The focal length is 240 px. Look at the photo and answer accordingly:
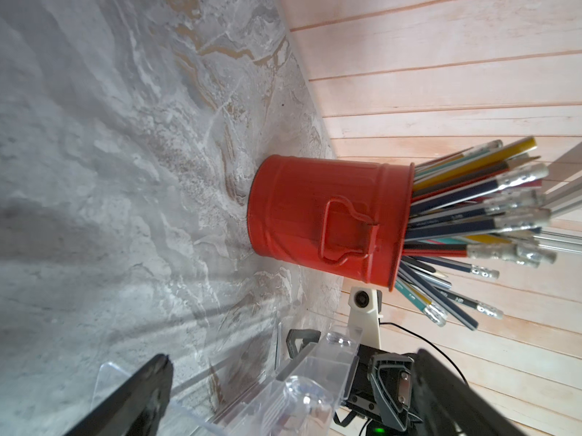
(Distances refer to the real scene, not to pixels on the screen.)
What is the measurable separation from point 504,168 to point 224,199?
0.545 feet

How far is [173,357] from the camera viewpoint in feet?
0.481

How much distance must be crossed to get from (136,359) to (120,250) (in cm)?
5.7

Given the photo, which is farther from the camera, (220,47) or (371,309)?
(371,309)

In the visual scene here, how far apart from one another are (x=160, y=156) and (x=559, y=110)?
42.9 centimetres

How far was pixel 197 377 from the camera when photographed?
0.561ft

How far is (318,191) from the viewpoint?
0.174m

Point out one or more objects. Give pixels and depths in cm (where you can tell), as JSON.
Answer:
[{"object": "red pencil cup", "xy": [325, 218], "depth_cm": 16.4}, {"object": "rack", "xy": [303, 380]}]

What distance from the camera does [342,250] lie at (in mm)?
166

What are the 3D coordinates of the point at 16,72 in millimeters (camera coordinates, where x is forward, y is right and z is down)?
(74, -82, -41)

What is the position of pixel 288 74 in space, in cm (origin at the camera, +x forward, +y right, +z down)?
(22.7, -0.3, -12.3)

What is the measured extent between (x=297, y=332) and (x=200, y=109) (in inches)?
9.93

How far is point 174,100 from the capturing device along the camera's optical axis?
4.85 inches

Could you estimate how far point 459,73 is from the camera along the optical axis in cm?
27.4

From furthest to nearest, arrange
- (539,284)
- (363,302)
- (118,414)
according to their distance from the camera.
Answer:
(539,284) > (363,302) > (118,414)

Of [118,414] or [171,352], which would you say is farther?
[171,352]

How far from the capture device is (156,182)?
12.1cm

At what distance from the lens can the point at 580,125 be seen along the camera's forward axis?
1.016 ft
